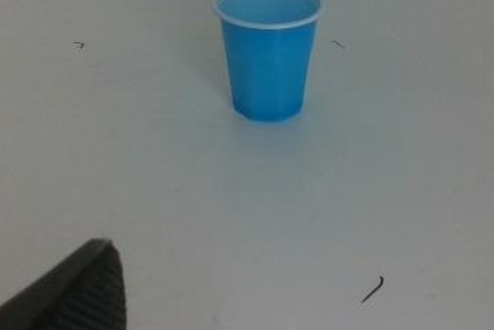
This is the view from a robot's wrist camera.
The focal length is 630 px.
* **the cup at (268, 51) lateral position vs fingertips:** left by 0.019 m
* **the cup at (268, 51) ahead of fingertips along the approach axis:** 0.280 m
